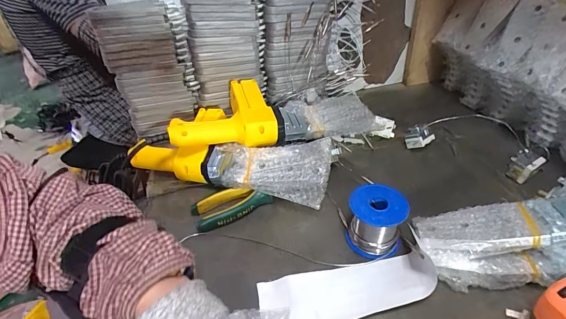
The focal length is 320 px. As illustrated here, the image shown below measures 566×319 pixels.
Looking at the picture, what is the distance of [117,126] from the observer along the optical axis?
0.999 meters

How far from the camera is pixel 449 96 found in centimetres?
64.4

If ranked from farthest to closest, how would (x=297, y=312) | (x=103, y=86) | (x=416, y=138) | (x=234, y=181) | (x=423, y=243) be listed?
(x=103, y=86) > (x=416, y=138) > (x=234, y=181) > (x=423, y=243) > (x=297, y=312)

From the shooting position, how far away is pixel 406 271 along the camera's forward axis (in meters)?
0.352

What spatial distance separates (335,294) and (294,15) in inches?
15.90

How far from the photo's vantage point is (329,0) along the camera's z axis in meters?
0.507

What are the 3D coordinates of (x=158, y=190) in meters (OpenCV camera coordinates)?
(-0.188, 0.047, 0.487)

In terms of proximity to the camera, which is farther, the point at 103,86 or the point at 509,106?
the point at 103,86

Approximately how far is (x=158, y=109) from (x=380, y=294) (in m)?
0.449

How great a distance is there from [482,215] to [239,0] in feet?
1.436

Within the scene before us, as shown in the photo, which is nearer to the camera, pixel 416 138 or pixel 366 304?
pixel 366 304

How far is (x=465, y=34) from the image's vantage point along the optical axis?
54.6 centimetres

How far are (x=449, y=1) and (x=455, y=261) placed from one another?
19.03 inches

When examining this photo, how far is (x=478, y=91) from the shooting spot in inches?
23.15

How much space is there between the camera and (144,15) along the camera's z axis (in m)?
0.472

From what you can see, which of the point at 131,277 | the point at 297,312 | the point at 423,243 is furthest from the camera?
the point at 423,243

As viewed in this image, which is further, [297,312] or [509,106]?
[509,106]

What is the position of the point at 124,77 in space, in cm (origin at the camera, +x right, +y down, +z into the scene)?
(-25.3, -13.0, 51.4)

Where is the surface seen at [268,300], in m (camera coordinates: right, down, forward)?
(-0.015, 0.143, 0.327)

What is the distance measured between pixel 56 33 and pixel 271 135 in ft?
2.668

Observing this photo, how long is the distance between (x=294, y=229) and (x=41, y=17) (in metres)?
0.948

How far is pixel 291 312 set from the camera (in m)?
0.316

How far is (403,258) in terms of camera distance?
367 mm
